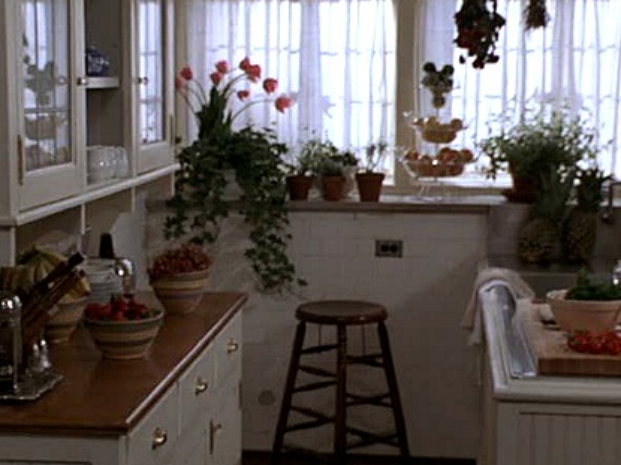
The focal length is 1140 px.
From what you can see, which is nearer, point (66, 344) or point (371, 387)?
point (66, 344)

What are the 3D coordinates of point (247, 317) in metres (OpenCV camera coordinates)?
(-0.26, 0.36, 4.79)

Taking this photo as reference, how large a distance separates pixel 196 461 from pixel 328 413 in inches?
66.0

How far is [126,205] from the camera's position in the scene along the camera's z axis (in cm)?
349

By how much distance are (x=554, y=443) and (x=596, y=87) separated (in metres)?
2.76

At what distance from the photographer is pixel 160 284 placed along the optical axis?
351 cm

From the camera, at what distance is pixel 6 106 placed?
7.39 ft

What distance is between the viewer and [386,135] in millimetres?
5013

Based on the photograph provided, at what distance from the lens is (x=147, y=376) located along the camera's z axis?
2705mm

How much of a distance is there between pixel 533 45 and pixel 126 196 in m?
2.19

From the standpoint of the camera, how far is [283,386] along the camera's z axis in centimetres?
481

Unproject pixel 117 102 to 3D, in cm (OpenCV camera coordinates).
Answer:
(-58, -39, 344)

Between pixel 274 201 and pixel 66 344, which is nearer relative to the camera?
pixel 66 344

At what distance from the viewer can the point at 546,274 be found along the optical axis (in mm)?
4174

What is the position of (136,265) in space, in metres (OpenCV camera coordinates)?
(-0.71, 0.13, 4.65)

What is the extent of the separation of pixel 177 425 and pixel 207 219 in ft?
5.97

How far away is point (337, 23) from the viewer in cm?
498

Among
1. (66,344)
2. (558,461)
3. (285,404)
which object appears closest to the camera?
(558,461)

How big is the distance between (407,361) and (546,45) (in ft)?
4.83

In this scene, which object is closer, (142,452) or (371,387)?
(142,452)

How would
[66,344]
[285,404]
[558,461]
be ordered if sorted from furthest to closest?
[285,404]
[66,344]
[558,461]

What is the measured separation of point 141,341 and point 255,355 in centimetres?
196

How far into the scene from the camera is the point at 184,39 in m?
5.03
